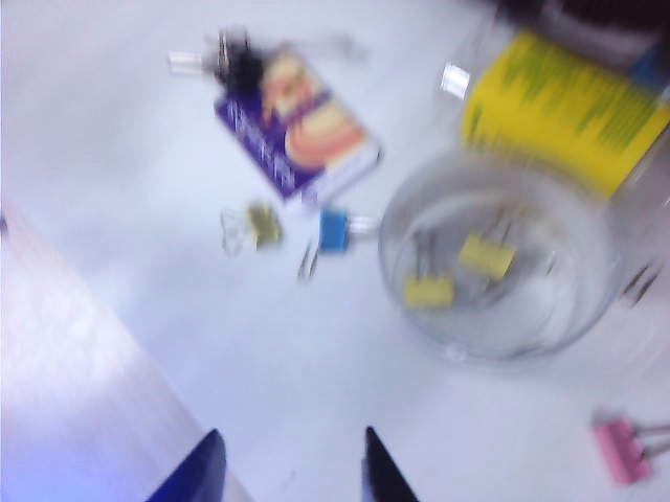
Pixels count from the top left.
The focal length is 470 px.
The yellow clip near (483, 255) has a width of 0.7 inches.
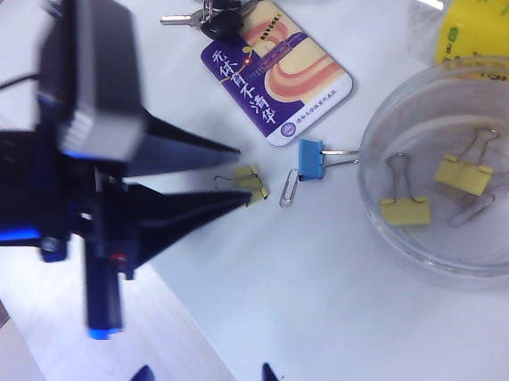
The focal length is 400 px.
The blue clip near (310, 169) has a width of 0.6 inches.
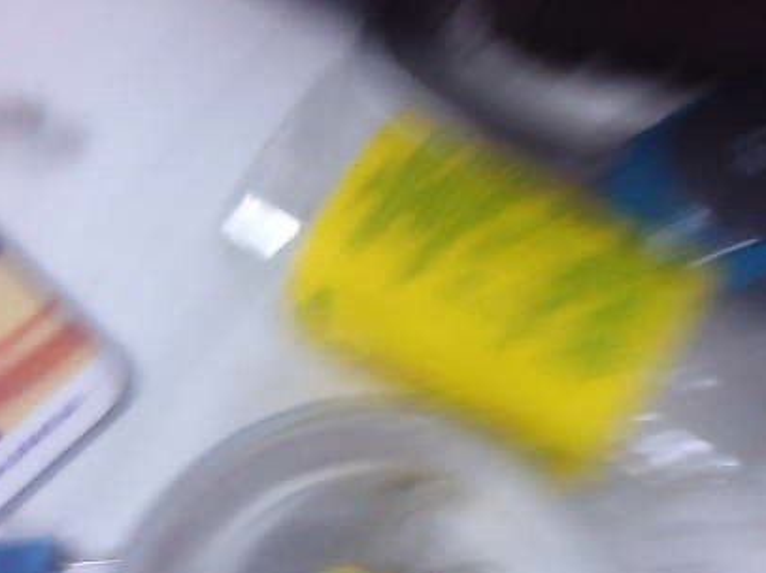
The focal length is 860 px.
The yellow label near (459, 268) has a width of 2.2 inches.
